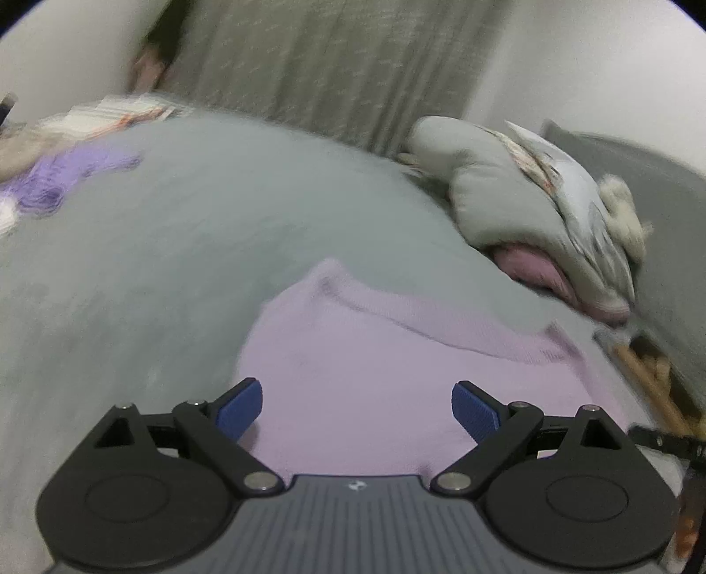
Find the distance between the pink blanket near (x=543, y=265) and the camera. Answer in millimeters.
666
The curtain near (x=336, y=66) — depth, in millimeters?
1873
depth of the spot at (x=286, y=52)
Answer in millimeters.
1768
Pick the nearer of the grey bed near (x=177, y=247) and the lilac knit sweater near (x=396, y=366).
lilac knit sweater
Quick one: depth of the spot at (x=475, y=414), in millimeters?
115
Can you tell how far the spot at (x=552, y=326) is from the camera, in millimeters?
415
